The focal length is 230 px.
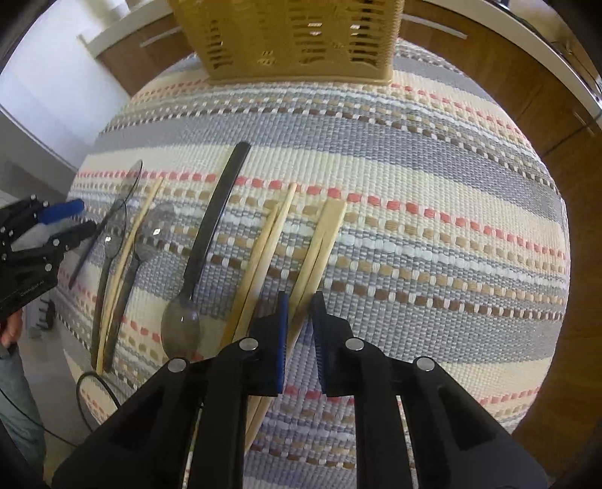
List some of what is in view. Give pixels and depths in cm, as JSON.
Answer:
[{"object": "striped mat", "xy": [433, 233], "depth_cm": 13.2}]

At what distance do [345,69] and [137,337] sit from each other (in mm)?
279

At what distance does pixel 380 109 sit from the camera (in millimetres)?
157

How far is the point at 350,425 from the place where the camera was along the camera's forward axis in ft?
0.364

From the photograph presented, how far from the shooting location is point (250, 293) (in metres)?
0.135

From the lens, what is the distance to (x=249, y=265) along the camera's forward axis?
0.138m

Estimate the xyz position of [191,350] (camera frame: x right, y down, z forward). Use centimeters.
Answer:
(-7.2, 7.0, 13.0)

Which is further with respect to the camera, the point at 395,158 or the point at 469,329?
the point at 395,158

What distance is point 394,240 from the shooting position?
0.441 feet

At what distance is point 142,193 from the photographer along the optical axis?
165mm

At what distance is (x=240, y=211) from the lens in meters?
0.149

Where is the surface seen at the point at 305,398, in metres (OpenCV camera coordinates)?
(0.003, 0.093, 0.119)

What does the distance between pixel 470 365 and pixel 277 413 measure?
132 millimetres

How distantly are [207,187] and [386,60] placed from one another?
0.591 feet

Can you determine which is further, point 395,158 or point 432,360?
point 395,158

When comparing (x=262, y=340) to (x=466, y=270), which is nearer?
(x=262, y=340)

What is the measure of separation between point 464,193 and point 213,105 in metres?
0.226

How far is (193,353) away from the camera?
13.0 centimetres
